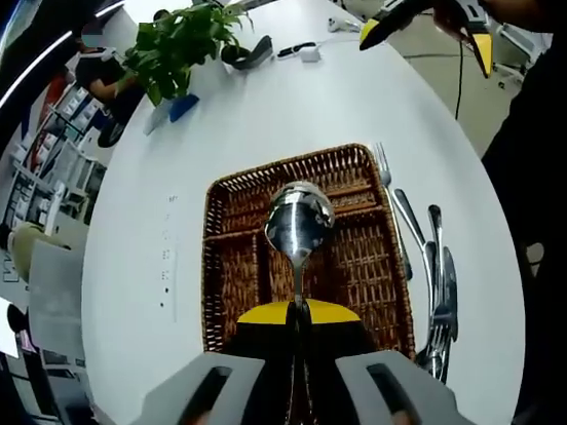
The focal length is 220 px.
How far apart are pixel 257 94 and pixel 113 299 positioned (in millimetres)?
655

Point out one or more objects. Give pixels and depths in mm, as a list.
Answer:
- spoon [298, 220]: 136 mm

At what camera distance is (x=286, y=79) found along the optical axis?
0.466m

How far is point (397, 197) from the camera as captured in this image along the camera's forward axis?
27.2cm

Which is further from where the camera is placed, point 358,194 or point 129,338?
point 129,338

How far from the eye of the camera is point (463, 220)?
22.2 cm

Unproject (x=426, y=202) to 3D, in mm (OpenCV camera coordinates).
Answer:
(198, -13, 253)

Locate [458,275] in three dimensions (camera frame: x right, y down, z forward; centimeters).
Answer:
(22.2, 8.2, 20.2)

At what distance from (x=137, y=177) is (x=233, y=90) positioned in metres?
0.393

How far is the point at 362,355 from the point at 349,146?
260 millimetres

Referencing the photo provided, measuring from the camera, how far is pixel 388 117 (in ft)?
1.067

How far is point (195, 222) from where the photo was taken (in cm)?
38.6

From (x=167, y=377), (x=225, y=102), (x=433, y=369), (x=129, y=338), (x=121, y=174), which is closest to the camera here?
(x=433, y=369)

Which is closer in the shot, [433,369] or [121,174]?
[433,369]

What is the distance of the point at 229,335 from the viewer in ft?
0.899

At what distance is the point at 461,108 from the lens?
97.1 cm

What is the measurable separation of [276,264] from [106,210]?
699 millimetres

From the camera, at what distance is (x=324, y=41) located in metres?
0.501
